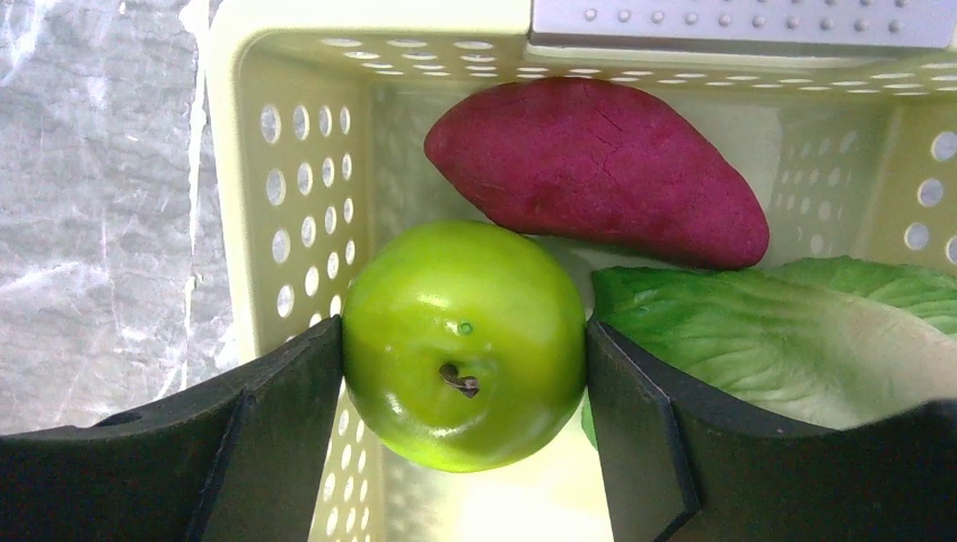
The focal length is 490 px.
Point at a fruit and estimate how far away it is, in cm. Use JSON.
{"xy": [463, 311], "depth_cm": 12.0}
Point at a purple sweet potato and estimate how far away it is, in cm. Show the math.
Position in the image: (582, 164)
Endpoints: (430, 129), (754, 196)
Apparent size = √((754 - 430)² + (196 - 129)²) = 331 px
Physical size ≈ 10.3 cm
Distance = focal length · physical size / apparent size = 490 · 10.3 / 331 = 15.2 cm
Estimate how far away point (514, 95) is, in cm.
14.4
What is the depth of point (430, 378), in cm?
12.2
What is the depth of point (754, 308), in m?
0.135
